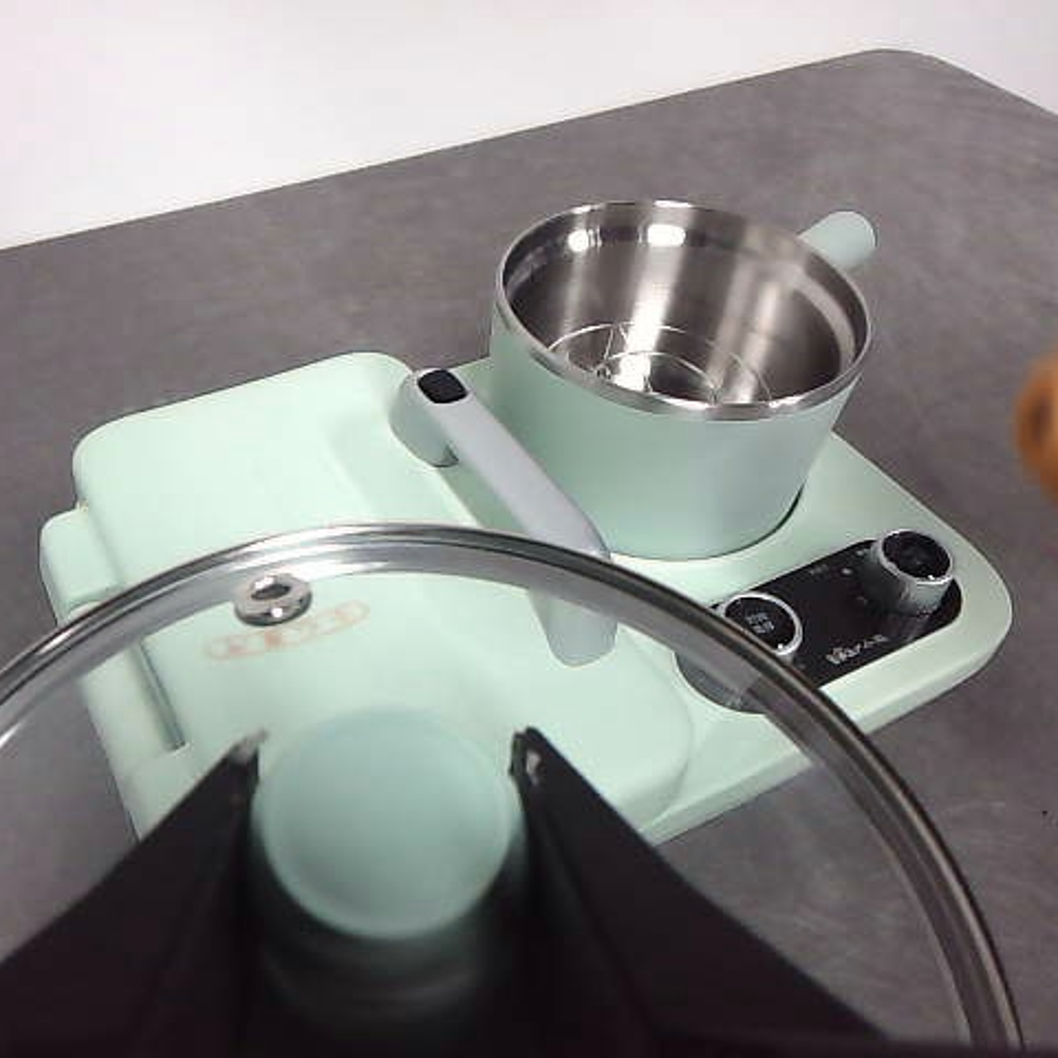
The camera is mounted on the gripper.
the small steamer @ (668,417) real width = 142 mm.
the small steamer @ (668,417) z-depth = 378 mm.
